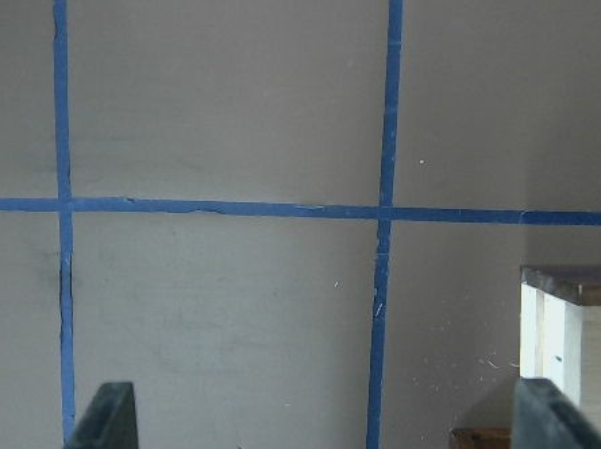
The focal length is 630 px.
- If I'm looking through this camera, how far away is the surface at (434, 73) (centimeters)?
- 45.1 cm from the camera.
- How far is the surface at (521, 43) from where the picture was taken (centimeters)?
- Around 44.7 cm.
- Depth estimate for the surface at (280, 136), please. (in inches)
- It's about 18.1 in away.
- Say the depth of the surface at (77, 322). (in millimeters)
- The camera is 479 mm from the surface at (77, 322).
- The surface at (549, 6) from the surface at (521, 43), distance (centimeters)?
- My estimate is 3.1 cm.
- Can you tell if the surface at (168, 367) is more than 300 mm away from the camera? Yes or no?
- Yes.
